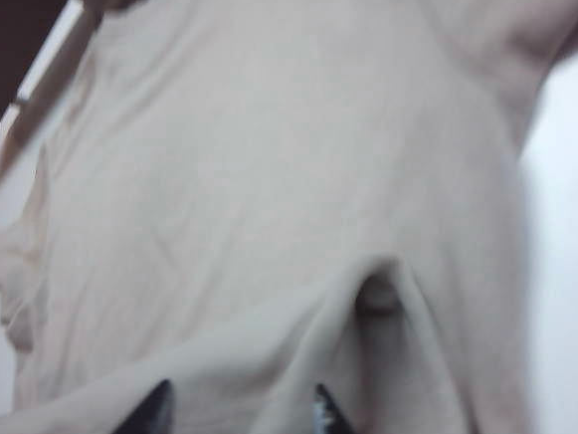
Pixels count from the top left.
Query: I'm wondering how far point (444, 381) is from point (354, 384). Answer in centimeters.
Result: Approximately 4.0 centimeters
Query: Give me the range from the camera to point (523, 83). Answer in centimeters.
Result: Approximately 15.0 centimeters
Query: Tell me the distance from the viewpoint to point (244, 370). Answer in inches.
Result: Approximately 8.9 inches
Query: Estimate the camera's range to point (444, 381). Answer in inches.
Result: Approximately 5.9 inches
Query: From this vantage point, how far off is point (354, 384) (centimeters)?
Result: Approximately 17.9 centimeters
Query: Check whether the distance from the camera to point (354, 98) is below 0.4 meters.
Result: Yes
